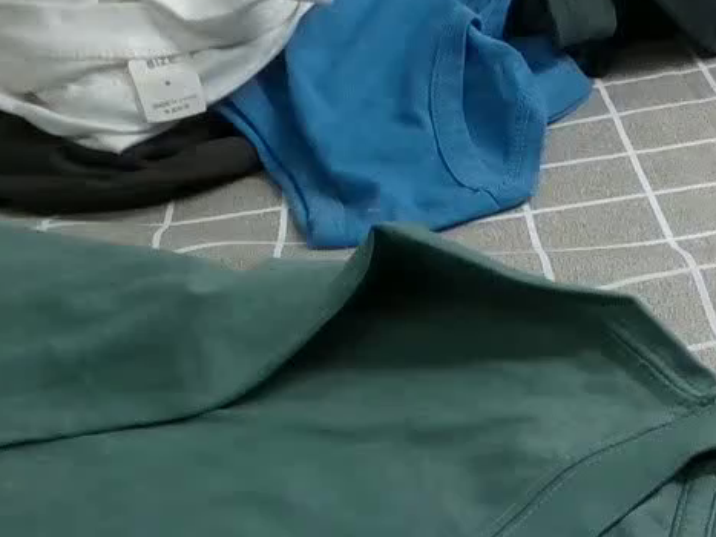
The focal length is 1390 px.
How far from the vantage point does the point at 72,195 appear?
1.935 feet

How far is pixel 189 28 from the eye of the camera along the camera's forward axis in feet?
1.920

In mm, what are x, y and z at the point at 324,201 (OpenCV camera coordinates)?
(-13, -26, 550)

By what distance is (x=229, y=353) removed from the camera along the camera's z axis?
17.76 inches

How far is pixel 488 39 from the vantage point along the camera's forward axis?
22.92 inches

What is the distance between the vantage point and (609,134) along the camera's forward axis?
1.925 feet

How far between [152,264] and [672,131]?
8.95 inches

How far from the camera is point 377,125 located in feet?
1.877

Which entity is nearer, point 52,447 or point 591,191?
point 52,447

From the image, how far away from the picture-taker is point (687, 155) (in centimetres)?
55.7

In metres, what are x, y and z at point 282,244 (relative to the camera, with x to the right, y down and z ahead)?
(-0.028, -0.009, 0.541)

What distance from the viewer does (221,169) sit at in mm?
592

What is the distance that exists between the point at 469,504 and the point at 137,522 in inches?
3.77

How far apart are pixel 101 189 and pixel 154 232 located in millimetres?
32

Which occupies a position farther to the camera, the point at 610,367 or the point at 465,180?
the point at 465,180

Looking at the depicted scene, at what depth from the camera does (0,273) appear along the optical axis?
50.7 cm

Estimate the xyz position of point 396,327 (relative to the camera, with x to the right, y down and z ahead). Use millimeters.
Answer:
(12, 19, 454)

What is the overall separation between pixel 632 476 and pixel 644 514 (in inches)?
0.58

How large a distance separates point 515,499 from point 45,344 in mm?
179

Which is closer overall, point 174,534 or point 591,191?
point 174,534

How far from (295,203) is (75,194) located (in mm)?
94
